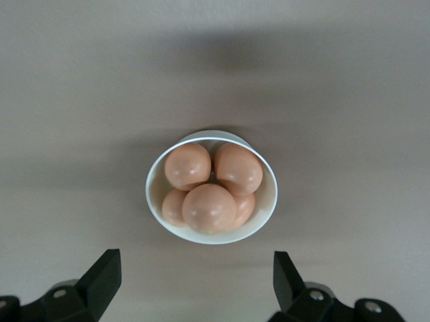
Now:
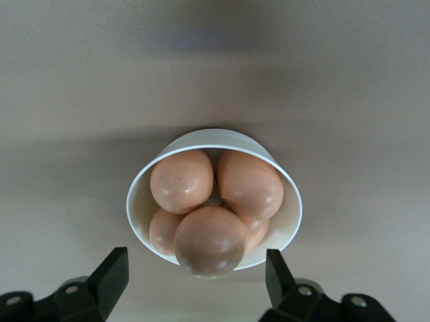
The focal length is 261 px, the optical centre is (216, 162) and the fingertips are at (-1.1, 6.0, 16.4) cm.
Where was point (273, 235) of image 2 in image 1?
[258, 214]
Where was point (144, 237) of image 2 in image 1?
[158, 214]
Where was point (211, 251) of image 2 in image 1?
[209, 211]
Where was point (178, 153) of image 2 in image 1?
[185, 144]
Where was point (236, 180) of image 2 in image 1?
[228, 164]
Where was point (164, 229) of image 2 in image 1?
[173, 205]
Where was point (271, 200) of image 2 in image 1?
[253, 179]
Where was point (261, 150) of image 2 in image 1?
[246, 143]
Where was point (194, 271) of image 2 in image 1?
[197, 228]
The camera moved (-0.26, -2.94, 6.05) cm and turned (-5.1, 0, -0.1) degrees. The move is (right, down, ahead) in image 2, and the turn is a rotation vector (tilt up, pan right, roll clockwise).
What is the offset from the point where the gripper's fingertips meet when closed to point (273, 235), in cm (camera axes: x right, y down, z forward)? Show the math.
Match in image 1: (258, 214)
Lens distortion: small
Corrected for the turn = (258, 214) rotated by (5.1, 0, 0.1) degrees = (257, 190)
Parallax in y = 190 - 235 = -45 px
Pixels from centre = 190 - 162 = 28 px
Depth = (focal length * move down - pixels from centre * move ahead) / parallax = (261 * (-2.94) - 28 * 6.05) / (-45) = (-767.34 - 169.4) / (-45) = -936.74 / (-45) = 20.8 cm
Right of the camera = (x - centre x) * depth / focal length = (273 - 216) * 20.8 / 261 = 4.5 cm
Down from the camera = (y - centre y) * depth / focal length = (235 - 162) * 20.8 / 261 = 5.8 cm
Offset = (right, down, depth) - fingertips = (4.5, 5.8, 20.8) - (-1.1, 6.0, 16.4) = (5.6, -0.2, 4.4) cm
If I closed now, would that point be between the fingertips? no
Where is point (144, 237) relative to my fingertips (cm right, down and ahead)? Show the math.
Match in image 1: (158, 214)
Lens distortion: small
Corrected for the turn = (158, 214) rotated by (5.1, 0, 0.1) degrees = (159, 190)
Parallax in y = 190 - 237 = -47 px
Pixels from centre = 190 - 162 = 28 px
Depth = (focal length * move down - pixels from centre * move ahead) / parallax = (261 * (-2.94) - 28 * 6.05) / (-47) = (-767.34 - 169.4) / (-47) = -936.74 / (-47) = 19.9 cm
Right of the camera = (x - centre x) * depth / focal length = (144 - 216) * 19.9 / 261 = -5.5 cm
Down from the camera = (y - centre y) * depth / focal length = (237 - 162) * 19.9 / 261 = 5.7 cm
Offset = (right, down, depth) - fingertips = (-5.5, 5.7, 19.9) - (-1.1, 6.0, 16.4) = (-4.4, -0.3, 3.5) cm
If I closed now, would that point be between the fingertips? no
